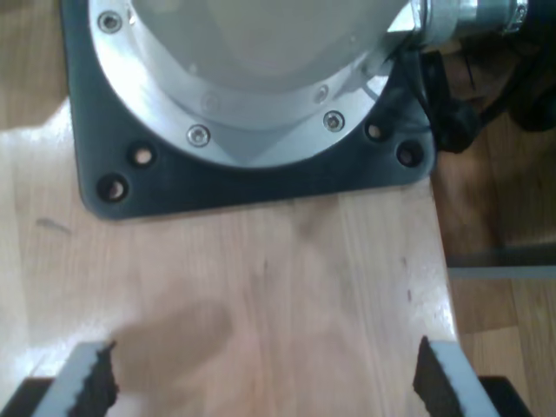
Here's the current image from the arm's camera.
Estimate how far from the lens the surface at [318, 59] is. It's 12 cm away.
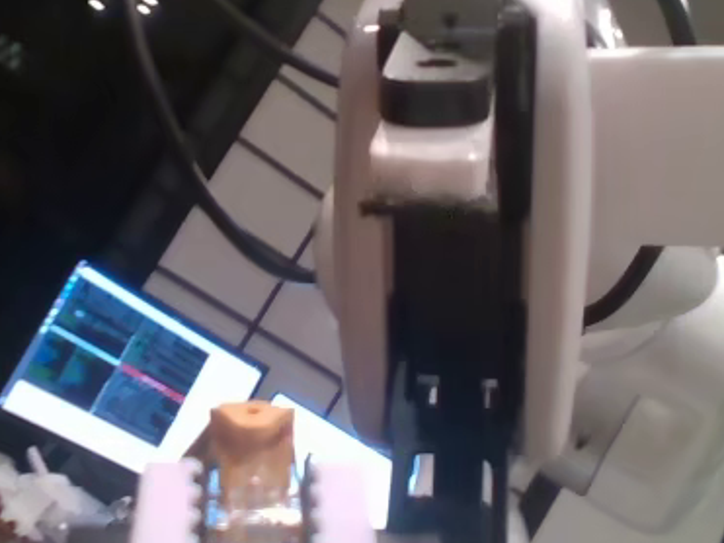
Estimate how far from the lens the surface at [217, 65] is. It's 336 cm away.
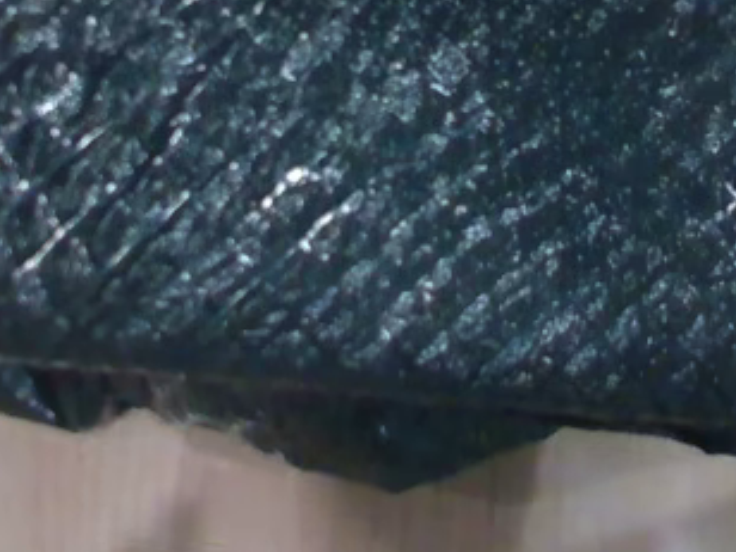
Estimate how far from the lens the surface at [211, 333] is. It's 23 cm away.
